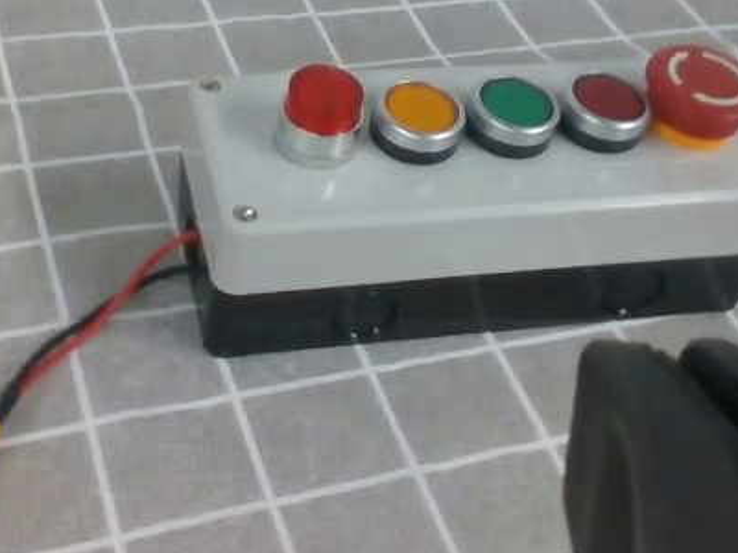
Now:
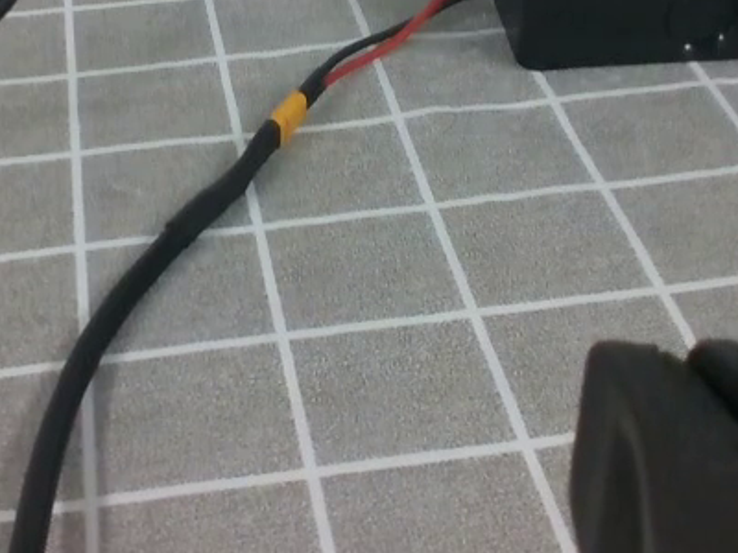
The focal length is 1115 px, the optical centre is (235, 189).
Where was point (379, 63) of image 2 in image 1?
[74, 355]
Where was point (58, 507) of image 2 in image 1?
out of view
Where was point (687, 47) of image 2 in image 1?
[353, 335]
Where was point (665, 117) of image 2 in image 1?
[331, 414]
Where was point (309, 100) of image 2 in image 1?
[1, 420]
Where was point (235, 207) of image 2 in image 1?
out of view
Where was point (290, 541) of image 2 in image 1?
out of view
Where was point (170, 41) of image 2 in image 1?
out of view
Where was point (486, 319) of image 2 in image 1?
out of view
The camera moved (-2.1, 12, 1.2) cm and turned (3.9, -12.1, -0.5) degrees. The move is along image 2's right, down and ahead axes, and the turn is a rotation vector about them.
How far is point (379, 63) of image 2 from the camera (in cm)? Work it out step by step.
In image 1: (74, 355)
Lens distortion: small
Without the rotation = (74, 355) rotated by (-3.9, 12.1, 0.5) degrees = (308, 432)
Shift in y = 432 - 63 = 369 px
Pixels from centre = 432 - 189 = 243 px
Depth = (focal length × move down - pixels from centre × move ahead) / shift = (1115 × 12 - 243 × 1.2) / 369 = (13380 - 291.6) / 369 = 13088.4 / 369 = 35.5 cm
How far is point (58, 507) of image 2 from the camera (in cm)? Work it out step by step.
In image 1: out of view, so can't triangulate
Depth ≈ 24.4 cm
